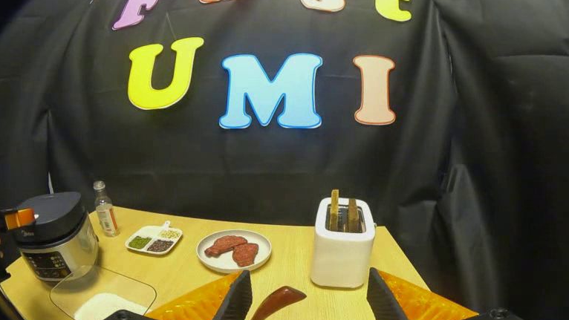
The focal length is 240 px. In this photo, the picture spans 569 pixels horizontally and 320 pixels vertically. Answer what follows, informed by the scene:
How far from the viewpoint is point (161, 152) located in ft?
2.723

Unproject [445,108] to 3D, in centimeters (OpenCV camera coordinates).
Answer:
(59.0, -23.4, 72.4)

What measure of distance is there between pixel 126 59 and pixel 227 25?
18.09 inches

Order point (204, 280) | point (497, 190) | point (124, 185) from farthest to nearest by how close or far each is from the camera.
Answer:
point (124, 185), point (497, 190), point (204, 280)

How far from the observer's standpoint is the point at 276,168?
84.7 centimetres

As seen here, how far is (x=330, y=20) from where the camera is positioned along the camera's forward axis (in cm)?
76.9

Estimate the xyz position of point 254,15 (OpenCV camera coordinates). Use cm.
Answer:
(-13.4, -64.0, 76.8)

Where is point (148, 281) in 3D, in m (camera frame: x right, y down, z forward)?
(-0.332, 0.310, 0.423)

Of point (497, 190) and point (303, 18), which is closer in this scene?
point (497, 190)

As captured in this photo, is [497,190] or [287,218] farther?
[287,218]

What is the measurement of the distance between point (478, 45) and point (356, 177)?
0.756 metres

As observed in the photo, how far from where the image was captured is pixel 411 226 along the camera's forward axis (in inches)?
32.17

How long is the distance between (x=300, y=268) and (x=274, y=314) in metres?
0.174

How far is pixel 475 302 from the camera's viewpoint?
45.3 cm

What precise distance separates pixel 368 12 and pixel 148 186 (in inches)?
46.89

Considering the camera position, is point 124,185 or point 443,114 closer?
point 443,114

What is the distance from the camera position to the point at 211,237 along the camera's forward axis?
0.635m

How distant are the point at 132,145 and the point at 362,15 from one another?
1083mm

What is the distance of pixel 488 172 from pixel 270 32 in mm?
944

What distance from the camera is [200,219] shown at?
0.804 meters

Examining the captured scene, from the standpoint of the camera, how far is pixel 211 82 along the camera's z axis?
2.633ft

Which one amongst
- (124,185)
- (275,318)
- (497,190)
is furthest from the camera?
(124,185)

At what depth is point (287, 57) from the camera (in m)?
0.793
